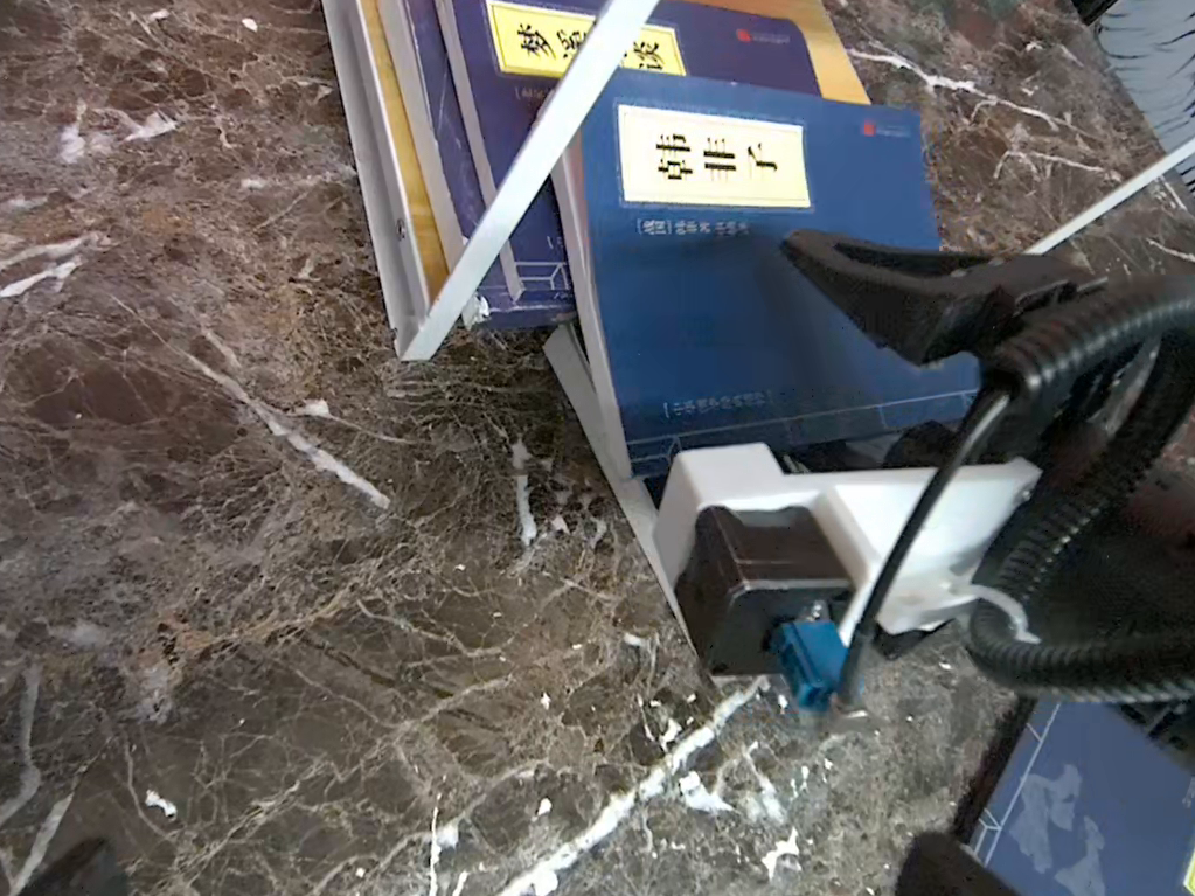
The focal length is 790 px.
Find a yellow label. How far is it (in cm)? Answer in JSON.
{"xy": [727, 162], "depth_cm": 28.9}
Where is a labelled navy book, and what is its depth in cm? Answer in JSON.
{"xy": [516, 21], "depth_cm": 30.7}
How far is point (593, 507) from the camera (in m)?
0.31
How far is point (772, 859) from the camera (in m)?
0.28
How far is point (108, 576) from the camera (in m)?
0.24
